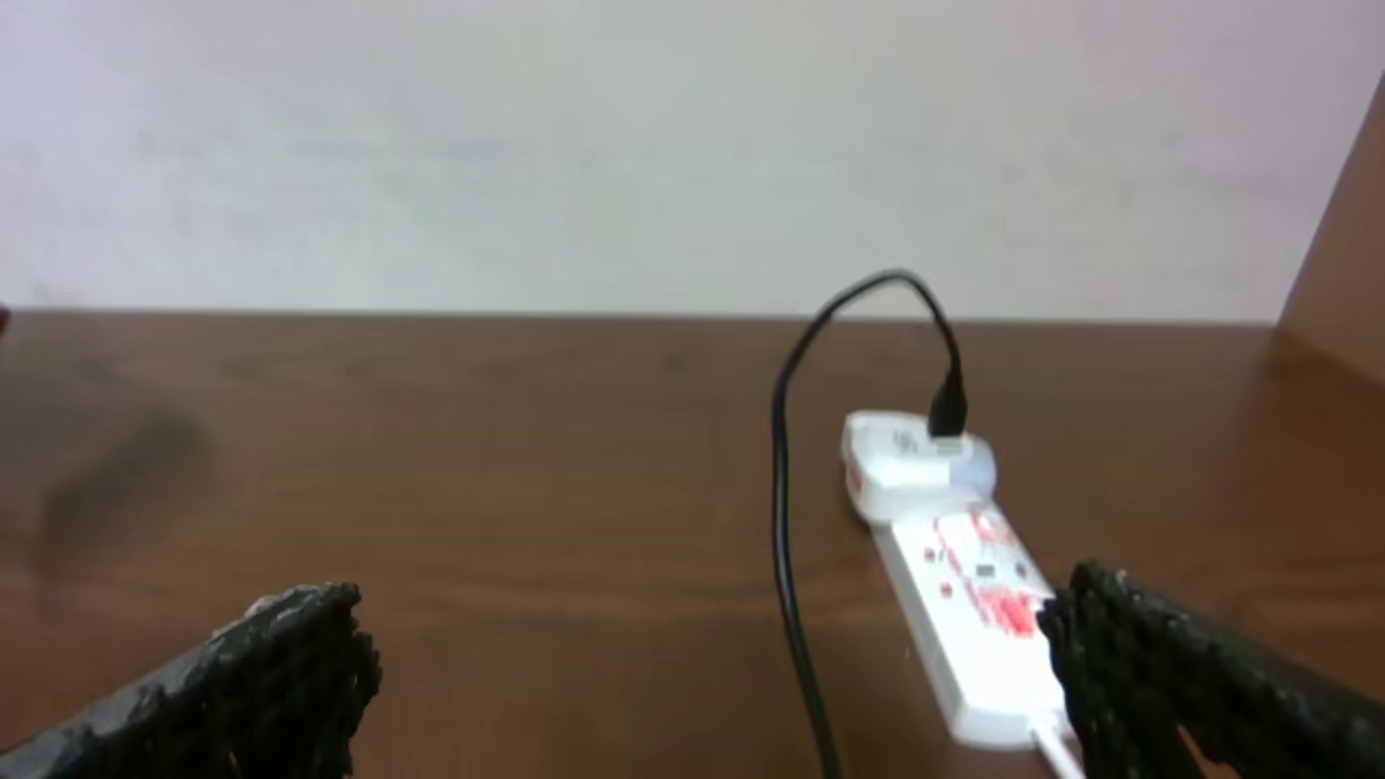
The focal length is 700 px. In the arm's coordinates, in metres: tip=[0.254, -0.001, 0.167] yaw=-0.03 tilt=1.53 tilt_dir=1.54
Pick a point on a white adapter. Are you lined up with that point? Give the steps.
White adapter: pixel (968, 583)
Going straight down, the gripper lands: below the picture
Gap right in the picture ≈ 0.126 m
Gap up in the picture ≈ 0.171 m
Picture right, in the arm's axes = (cos(yaw), sin(yaw)) = (cos(-0.03), sin(-0.03)) = (1.000, -0.030)
Picture up, in the arm's axes = (-sin(yaw), cos(yaw)) = (0.030, 1.000)
Move = gap right * picture right + gap up * picture up = 0.126 * (1.000, -0.030) + 0.171 * (0.030, 1.000) = (0.131, 0.167) m
Target = tip + move = (0.254, -0.001) + (0.131, 0.167) = (0.385, 0.166) m
Length of the move = sqrt(0.131^2 + 0.167^2) = 0.212 m
Lined up (within 0.02 m)? 0.212 >= 0.02, so no
